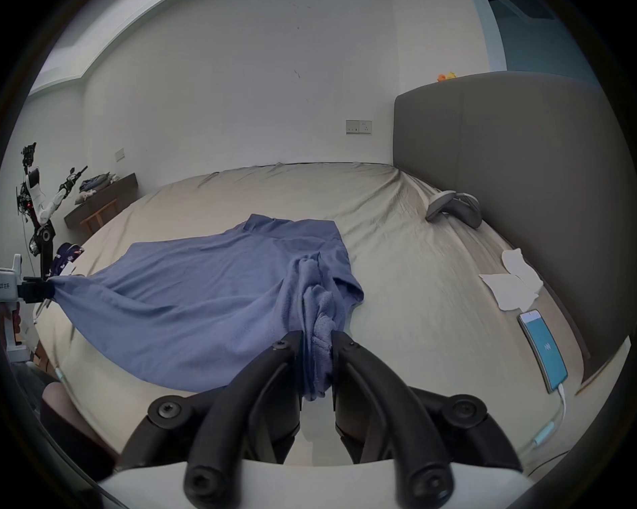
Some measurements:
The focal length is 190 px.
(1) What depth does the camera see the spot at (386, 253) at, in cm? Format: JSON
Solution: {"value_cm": 34.5}
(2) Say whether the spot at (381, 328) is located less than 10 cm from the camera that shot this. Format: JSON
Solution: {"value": false}
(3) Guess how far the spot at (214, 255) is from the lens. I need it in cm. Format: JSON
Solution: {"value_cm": 35.0}
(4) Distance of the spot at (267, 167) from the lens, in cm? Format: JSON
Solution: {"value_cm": 112.6}
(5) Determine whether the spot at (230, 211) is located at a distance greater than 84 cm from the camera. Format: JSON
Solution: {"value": false}
